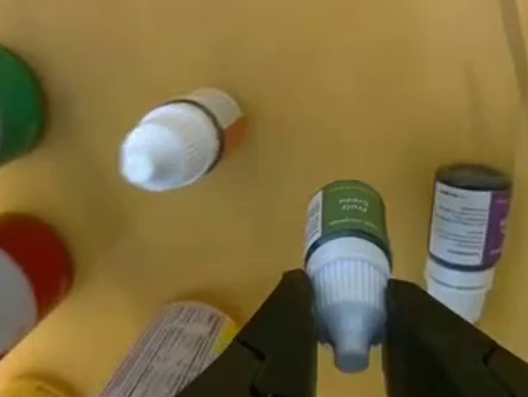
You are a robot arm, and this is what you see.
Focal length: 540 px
Judging by the image, how wide do you think the green-labelled vial located at (348, 241) is?
Answer: 1.5 cm
